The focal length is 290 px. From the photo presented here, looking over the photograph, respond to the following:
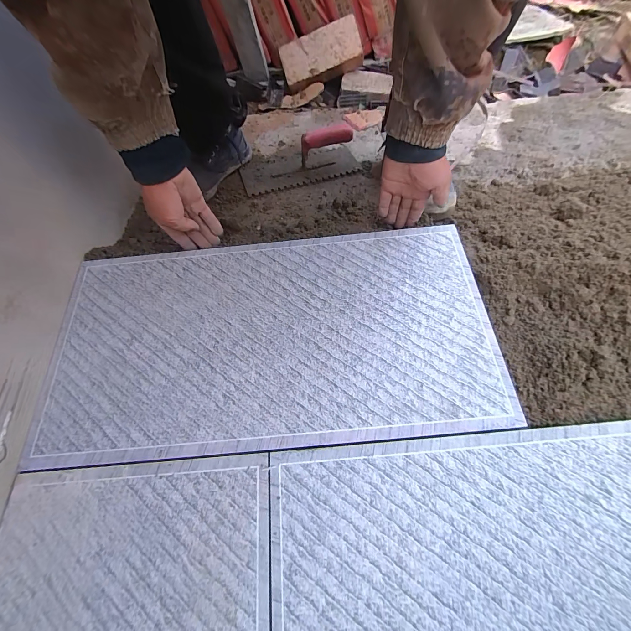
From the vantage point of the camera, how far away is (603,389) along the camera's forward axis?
1.211 feet

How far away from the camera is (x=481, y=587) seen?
27.6 centimetres

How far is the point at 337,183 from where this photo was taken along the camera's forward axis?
2.157ft

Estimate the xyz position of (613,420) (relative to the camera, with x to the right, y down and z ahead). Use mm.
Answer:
(349, 122, 338)

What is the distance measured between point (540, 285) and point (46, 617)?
0.681 m

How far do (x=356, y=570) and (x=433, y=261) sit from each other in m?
0.385

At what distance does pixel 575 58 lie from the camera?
0.956m

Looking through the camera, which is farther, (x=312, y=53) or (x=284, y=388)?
(x=312, y=53)

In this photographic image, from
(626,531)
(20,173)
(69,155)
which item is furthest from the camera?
(69,155)

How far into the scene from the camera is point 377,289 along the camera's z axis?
41.5cm

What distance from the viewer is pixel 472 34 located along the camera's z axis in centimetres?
27.3

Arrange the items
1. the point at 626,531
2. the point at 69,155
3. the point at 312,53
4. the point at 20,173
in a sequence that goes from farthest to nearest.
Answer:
the point at 312,53
the point at 69,155
the point at 20,173
the point at 626,531

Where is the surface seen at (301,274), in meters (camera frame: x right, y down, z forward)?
(-0.021, -0.061, 0.432)

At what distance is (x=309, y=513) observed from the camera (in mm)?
308

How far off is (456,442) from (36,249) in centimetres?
59.2

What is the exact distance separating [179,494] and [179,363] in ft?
0.500

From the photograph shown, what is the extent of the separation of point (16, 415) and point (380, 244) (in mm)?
522

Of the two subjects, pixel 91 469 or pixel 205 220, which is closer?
pixel 91 469

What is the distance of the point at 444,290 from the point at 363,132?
22.57 inches

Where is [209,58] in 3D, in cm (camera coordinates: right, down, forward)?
(-17.9, -43.4, 48.8)

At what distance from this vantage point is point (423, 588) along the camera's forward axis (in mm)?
277

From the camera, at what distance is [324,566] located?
288 mm
